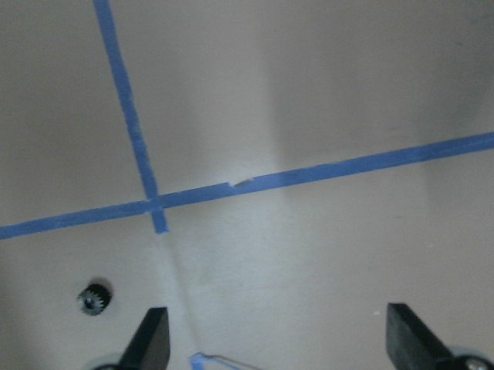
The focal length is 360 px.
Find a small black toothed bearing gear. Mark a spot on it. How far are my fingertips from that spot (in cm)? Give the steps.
Where the fingertips would meet: pixel (275, 314), depth ≈ 16.0 cm
Small black toothed bearing gear: pixel (93, 300), depth ≈ 27.1 cm
Forward = object depth − fingertip depth = 27.1 − 16.0 = 11.1 cm
Right of the fingertips ≈ -12.9 cm
Down from the fingertips ≈ 3.0 cm
Total distance = √(forward² + right² + down²) = √(11.1² + (-12.9)² + 3.0²) = 17.3 cm
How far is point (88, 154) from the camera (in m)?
0.248
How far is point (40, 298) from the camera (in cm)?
28.6
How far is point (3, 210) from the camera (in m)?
0.270
